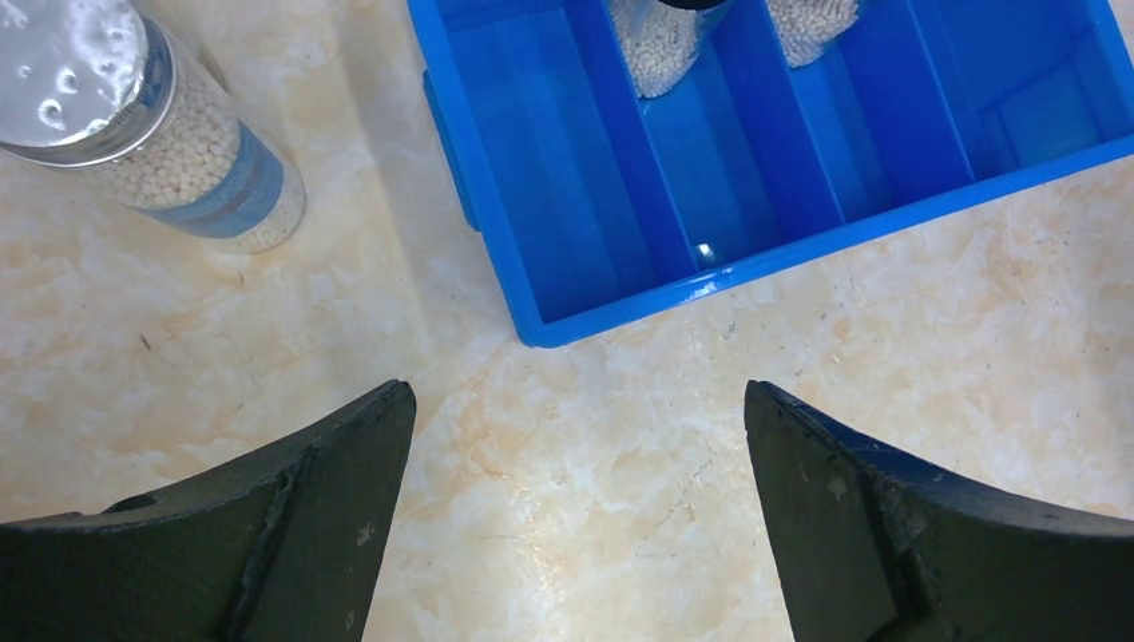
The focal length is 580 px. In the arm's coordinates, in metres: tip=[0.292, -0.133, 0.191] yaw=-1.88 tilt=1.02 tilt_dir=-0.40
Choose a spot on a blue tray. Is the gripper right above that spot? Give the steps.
Blue tray: pixel (643, 201)
Going straight down, the gripper lands at: (529, 400)
Error right in the image ≈ 0.058 m
Error up in the image ≈ 0.108 m
Image right, in the arm's axes = (cos(yaw), sin(yaw)) = (cos(-1.88), sin(-1.88)) = (-0.304, -0.953)
Image up, in the arm's axes = (-sin(yaw), cos(yaw)) = (0.953, -0.304)
Move = error right × image right + error up × image up = 0.058 × (-0.304, -0.953) + 0.108 × (0.953, -0.304) = (0.085, -0.088) m
New position = tip + move = (0.292, -0.133) + (0.085, -0.088) = (0.377, -0.221) m
Distance to move = √(0.085² + (-0.088)²) = 0.122 m
Lined up (within 0.02 m)? 0.122 ≥ 0.02, so no
